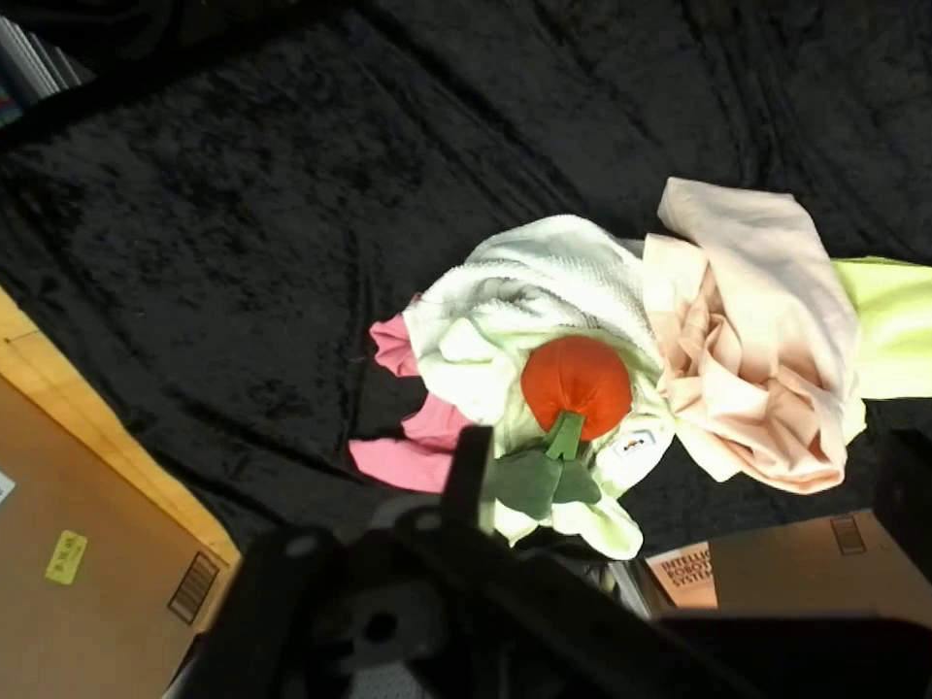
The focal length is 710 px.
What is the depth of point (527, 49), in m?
0.491
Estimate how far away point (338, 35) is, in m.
0.496
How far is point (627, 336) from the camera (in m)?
0.513
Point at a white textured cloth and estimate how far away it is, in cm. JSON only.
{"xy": [544, 284], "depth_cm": 52.1}
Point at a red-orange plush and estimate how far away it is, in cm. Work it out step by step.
Pixel: (574, 380)
Endpoints: (552, 340), (602, 433)
Span in pixels = √((602 − 552)² + (433 − 340)²) = 106 px
Physical span ≈ 7.9 cm
Depth = focal length × physical span / span in pixels = 710 × 7.9 / 106 = 52.9 cm
